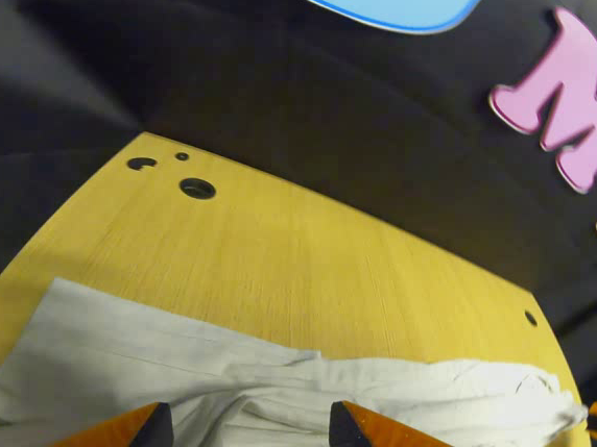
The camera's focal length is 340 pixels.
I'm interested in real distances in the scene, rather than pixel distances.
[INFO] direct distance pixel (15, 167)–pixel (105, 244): 26.8 centimetres.
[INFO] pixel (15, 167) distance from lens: 35.9 centimetres.
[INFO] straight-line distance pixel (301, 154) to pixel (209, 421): 46.6 centimetres.
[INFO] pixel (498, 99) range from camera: 40.3 centimetres.
